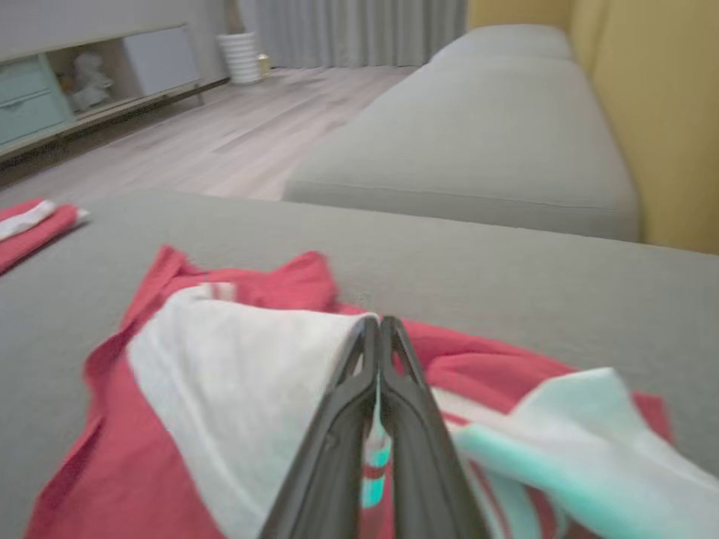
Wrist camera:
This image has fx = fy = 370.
How far away from the viewer does the point at (173, 104) sit (cm)? Answer in JSON.
=> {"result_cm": 294}
Range to the point at (28, 163) (cm)? Answer in JSON.
=> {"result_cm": 203}
Tell me the distance from the viewpoint to the point at (5, 129). Use cm. Answer in JSON.
=> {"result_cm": 172}
What's the depth to the point at (76, 87) (cm)? Answer in JSON.
=> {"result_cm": 219}
Let me check the distance from the point at (556, 249) to the point at (604, 497). Use cm. Answer in JSON.
=> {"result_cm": 26}
Can you tell how far the point at (604, 497) is from the camera (cm)? Answer in JSON.
=> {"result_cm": 11}
camera distance: the point at (556, 249) less than the point at (2, 478)? Answer in JSON.
=> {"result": false}
how far is it the point at (173, 104) to the point at (28, 163)
Use cm. Answer in JSON.
=> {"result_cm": 120}
